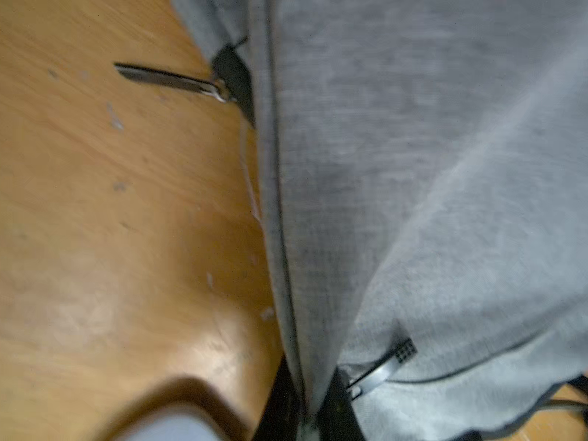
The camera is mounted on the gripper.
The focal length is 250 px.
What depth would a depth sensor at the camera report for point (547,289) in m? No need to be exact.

0.13 meters

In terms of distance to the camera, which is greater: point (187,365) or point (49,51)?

point (187,365)

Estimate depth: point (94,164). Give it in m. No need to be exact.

0.09 meters

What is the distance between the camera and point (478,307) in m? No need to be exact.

0.11 meters

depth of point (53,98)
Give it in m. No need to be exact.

0.08 meters

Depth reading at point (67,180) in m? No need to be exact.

0.09 meters

